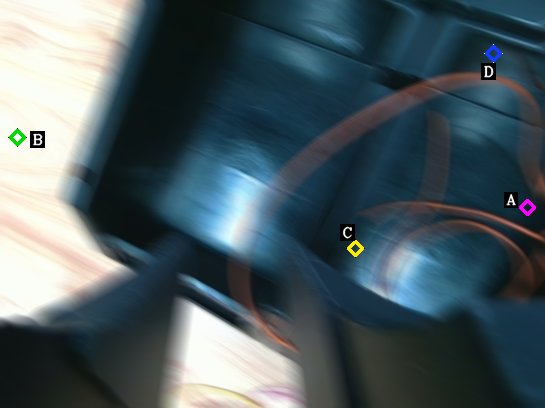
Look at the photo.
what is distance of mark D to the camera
roughly 0.151 metres
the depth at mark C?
roughly 0.226 metres
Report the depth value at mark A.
roughly 0.212 metres
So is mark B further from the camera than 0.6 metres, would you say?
no
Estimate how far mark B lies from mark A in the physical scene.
roughly 0.344 metres
